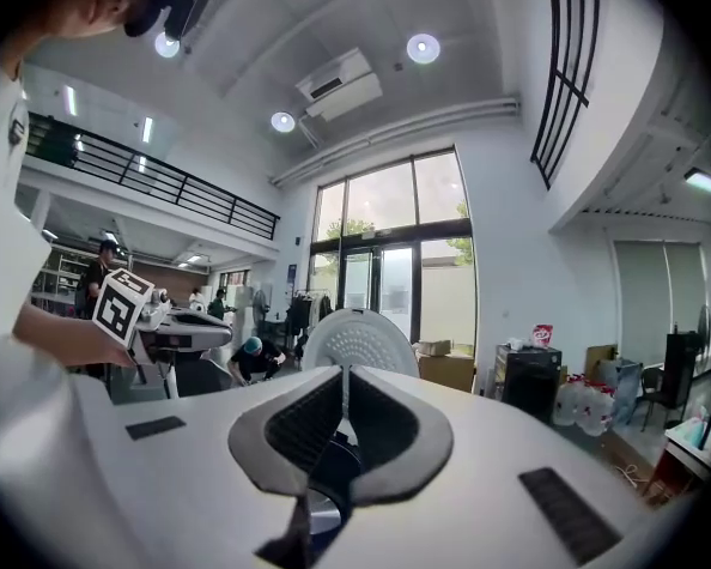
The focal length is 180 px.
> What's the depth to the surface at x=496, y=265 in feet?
approximately 7.5 ft
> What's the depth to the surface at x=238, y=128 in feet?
approximately 10.4 ft
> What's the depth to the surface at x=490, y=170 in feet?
approximately 7.8 ft
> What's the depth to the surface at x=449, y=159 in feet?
approximately 9.9 ft
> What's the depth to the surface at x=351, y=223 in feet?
approximately 13.0 ft
